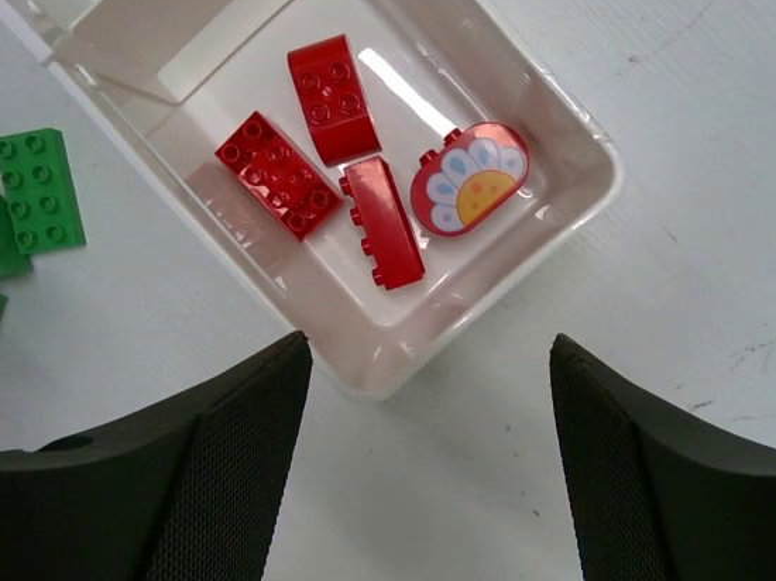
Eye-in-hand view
How much distance separates the camera from the green lego at x=35, y=171?
Options: 11 in | 7 in
11 in

How much distance separates the camera from the green brick at x=14, y=263?
Options: 3 in | 6 in | 12 in
12 in

How much distance separates the camera from the red lego at x=325, y=75?
Options: 20 in | 11 in | 38 in | 72 in
11 in

How much distance separates the camera from the white tray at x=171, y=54?
Options: 6 in | 11 in | 21 in
11 in

The white tray, relative to the gripper: left side or right side?
Options: right | left
left

I need to line up with the green brick at x=14, y=263. How far sideways?
Options: 9 in to the left | 9 in to the right
9 in to the left

